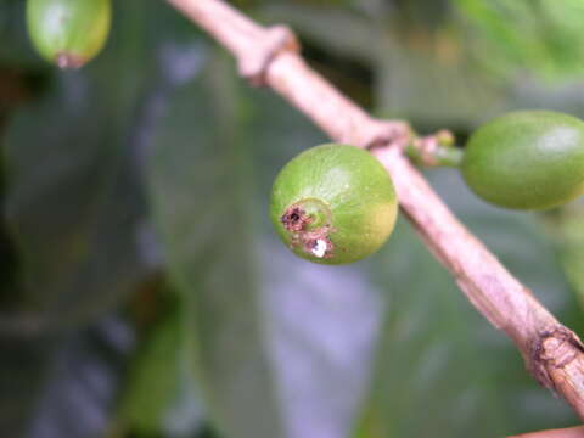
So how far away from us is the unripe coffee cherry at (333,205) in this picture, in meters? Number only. 0.089
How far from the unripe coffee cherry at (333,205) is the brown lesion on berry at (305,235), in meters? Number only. 0.004
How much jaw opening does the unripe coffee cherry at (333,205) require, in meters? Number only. 0.012
